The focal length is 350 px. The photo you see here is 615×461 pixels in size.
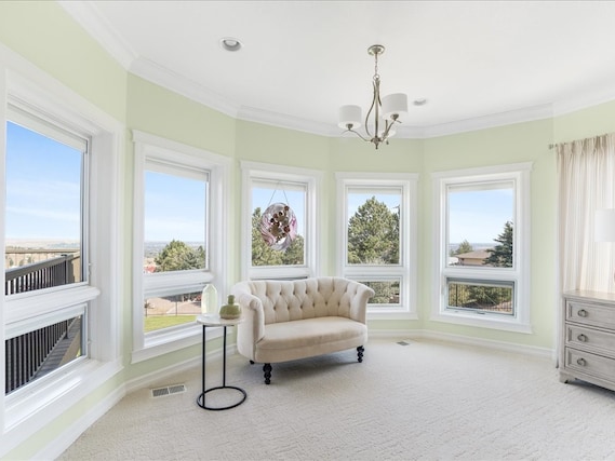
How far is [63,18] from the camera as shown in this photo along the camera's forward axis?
2.15 m

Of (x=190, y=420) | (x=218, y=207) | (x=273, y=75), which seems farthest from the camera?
(x=218, y=207)

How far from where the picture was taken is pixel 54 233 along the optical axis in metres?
2.35

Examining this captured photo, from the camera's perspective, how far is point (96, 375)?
2.52 metres

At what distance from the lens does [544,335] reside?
3.97 m

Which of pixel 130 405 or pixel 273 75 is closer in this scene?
pixel 130 405

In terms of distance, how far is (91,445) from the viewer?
2.20 m

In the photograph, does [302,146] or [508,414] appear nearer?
[508,414]

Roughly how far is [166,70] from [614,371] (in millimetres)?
4597

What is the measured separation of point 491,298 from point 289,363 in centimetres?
265

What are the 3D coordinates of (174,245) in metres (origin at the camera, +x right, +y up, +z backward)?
(-1.34, -0.15, -3.53)

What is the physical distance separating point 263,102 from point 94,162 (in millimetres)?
1873

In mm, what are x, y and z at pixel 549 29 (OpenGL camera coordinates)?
(1713, 1423, -2496)

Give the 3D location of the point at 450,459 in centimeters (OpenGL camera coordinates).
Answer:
(86, -139, -213)

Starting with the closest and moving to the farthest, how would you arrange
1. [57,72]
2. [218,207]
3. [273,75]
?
[57,72] → [273,75] → [218,207]

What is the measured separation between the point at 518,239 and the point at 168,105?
412 cm

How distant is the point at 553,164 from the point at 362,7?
297 centimetres

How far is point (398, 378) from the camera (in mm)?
3332

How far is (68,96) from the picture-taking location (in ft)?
7.11

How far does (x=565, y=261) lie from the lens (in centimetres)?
368

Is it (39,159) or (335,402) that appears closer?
(39,159)

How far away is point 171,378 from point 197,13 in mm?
3025

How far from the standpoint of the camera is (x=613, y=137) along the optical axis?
3.37m
